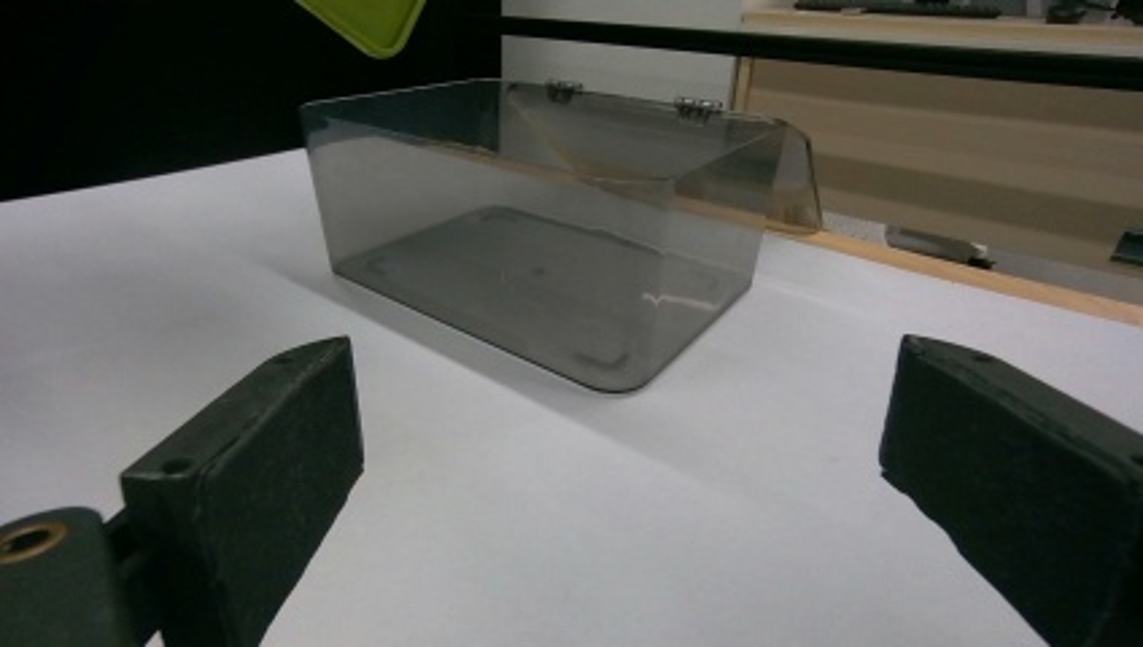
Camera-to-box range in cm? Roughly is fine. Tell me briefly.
Around 24 cm.

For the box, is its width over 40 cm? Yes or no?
No.

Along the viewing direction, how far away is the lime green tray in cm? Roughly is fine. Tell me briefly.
Roughly 32 cm from the viewpoint.

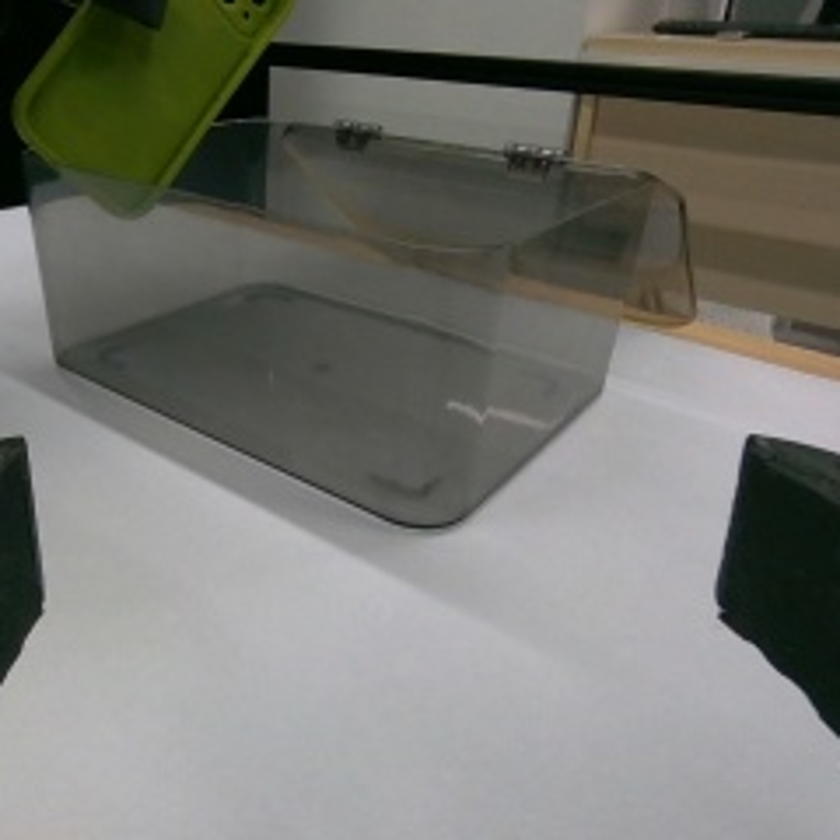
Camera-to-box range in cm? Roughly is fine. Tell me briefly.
Around 24 cm.

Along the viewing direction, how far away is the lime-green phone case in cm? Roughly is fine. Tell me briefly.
Roughly 35 cm from the viewpoint.

